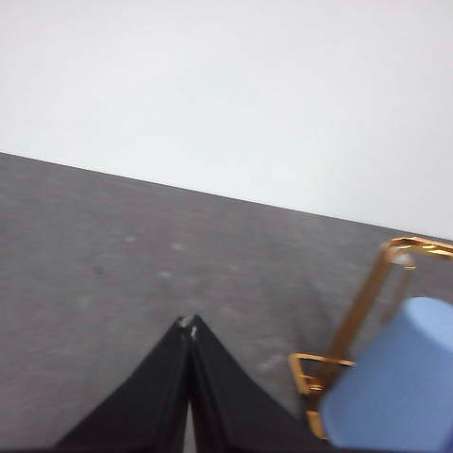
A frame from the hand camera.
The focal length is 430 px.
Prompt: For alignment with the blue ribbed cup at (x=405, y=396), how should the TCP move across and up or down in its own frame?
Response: Right 13.4 centimetres, down 12.3 centimetres

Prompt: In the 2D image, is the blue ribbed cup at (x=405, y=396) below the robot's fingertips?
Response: Yes

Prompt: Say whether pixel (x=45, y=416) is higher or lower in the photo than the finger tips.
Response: Lower

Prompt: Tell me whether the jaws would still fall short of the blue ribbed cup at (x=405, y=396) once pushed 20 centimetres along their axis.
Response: No

